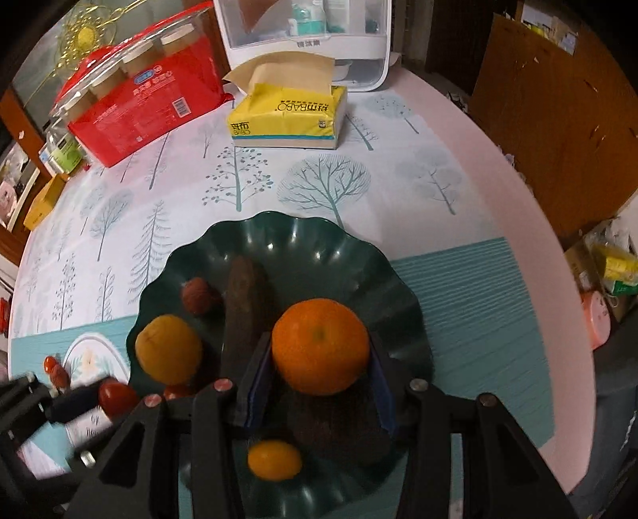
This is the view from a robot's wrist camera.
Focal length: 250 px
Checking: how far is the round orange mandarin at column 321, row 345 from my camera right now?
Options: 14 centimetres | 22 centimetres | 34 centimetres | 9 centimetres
9 centimetres
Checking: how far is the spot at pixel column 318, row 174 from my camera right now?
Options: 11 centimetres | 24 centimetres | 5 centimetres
24 centimetres
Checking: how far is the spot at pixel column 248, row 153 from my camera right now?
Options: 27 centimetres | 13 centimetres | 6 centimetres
27 centimetres
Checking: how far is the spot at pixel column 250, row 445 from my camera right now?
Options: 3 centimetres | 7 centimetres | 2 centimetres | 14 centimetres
14 centimetres
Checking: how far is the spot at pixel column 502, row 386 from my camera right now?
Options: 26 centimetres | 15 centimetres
15 centimetres
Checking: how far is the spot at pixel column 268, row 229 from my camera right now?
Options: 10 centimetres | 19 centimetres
19 centimetres
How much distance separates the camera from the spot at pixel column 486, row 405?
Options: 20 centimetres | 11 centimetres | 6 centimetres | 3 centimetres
6 centimetres
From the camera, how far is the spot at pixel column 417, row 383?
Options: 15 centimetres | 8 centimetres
8 centimetres
